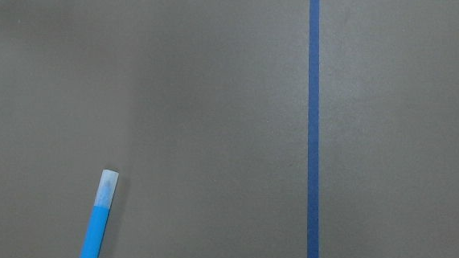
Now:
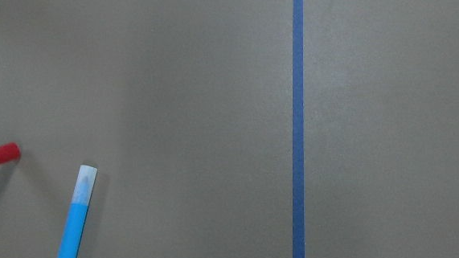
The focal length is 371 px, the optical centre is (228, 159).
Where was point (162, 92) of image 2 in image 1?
[182, 100]
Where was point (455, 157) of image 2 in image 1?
out of view
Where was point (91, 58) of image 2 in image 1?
[113, 66]
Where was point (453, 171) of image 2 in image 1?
out of view
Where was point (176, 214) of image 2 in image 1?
[194, 218]
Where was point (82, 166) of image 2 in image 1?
[104, 171]
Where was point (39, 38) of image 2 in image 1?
[64, 46]
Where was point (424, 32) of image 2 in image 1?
[436, 46]
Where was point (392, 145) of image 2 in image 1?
[405, 155]
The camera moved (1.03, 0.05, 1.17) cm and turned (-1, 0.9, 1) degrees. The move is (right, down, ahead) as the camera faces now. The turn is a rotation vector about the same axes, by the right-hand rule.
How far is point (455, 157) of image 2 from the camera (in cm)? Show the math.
Same point in image 1: out of view, so can't triangulate
Depth by eye ≈ 32.4 cm
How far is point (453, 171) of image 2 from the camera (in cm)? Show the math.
Same point in image 1: out of view, so can't triangulate
Depth by eye ≈ 32.1 cm
